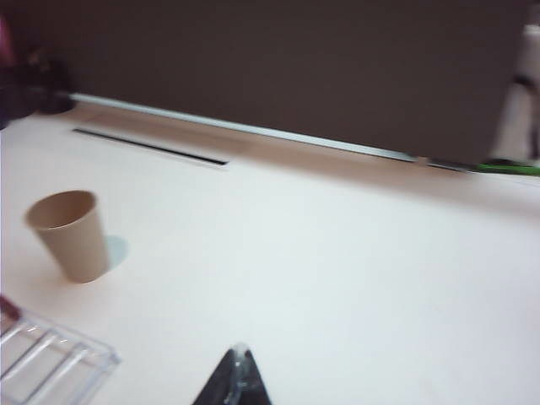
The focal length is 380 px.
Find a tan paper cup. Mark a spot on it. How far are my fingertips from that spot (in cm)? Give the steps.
Where the fingertips would meet: pixel (238, 350), depth: about 9.6 cm
Tan paper cup: pixel (78, 253), depth: about 43.3 cm
Ahead = object depth - fingertip depth = 43.3 - 9.6 = 33.7 cm
Right of the fingertips: about -21.2 cm
Down from the fingertips: about 2.2 cm
Straight-line distance = sqrt(ahead^2 + right^2 + down^2) = sqrt(33.7^2 + (-21.2)^2 + 2.2^2) = 39.9 cm
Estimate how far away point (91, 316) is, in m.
0.421
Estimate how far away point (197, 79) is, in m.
0.755
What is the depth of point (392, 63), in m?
0.590
